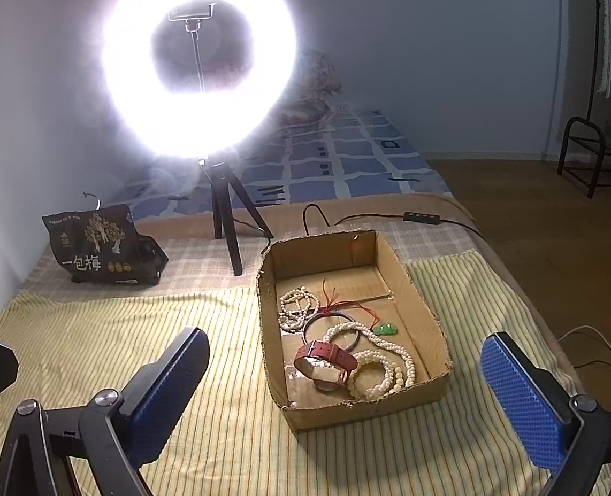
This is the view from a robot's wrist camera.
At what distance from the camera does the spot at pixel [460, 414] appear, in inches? 11.2 in.
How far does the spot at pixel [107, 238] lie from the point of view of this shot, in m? 0.488 m.
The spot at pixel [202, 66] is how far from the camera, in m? 0.403 m.
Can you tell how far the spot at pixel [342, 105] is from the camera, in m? 1.611 m.
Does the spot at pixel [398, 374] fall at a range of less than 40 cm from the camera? Yep.
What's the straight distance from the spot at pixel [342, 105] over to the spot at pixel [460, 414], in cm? 161.9 cm.
